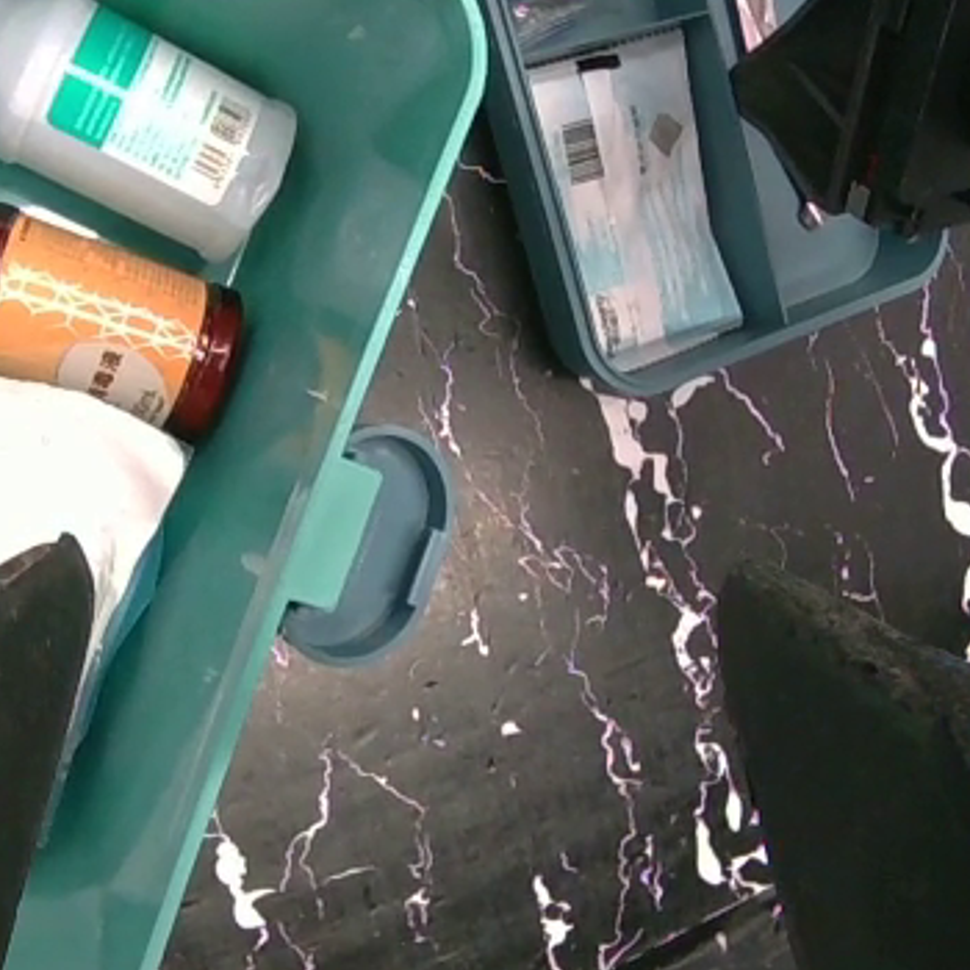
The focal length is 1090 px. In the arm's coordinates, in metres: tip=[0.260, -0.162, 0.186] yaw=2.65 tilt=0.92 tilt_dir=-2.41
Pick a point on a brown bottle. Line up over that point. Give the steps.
Brown bottle: at (15, 297)
Spot straight below the gripper: (280, 527)
Offset right in the image ≈ -0.040 m
Offset up in the image ≈ 0.045 m
Image right, in the arm's axes = (cos(yaw), sin(yaw)) = (cos(2.65), sin(2.65)) = (-0.882, 0.472)
Image up, in the arm's axes = (-sin(yaw), cos(yaw)) = (-0.472, -0.882)
Move = offset right × image right + offset up × image up = -0.040 × (-0.882, 0.472) + 0.045 × (-0.472, -0.882) = (0.014, -0.059) m
New position = tip + move = (0.260, -0.162) + (0.014, -0.059) = (0.274, -0.221) m
Distance to move = √(0.014² + (-0.059)²) = 0.061 m
Lined up to begin with (within 0.02 m)? 0.061 ≥ 0.02, so no
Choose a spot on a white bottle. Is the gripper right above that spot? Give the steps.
White bottle: at (70, 90)
Spot straight below the gripper: (280, 527)
Offset right in the image ≈ -0.029 m
Offset up in the image ≈ 0.094 m
Image right, in the arm's axes = (cos(yaw), sin(yaw)) = (cos(2.65), sin(2.65)) = (-0.882, 0.472)
Image up, in the arm's axes = (-sin(yaw), cos(yaw)) = (-0.472, -0.882)
Move = offset right × image right + offset up × image up = -0.029 × (-0.882, 0.472) + 0.094 × (-0.472, -0.882) = (-0.019, -0.097) m
New position = tip + move = (0.260, -0.162) + (-0.019, -0.097) = (0.241, -0.259) m
Distance to move = √((-0.019)² + (-0.097)²) = 0.099 m
Lined up (within 0.02 m)? 0.099 ≥ 0.02, so no
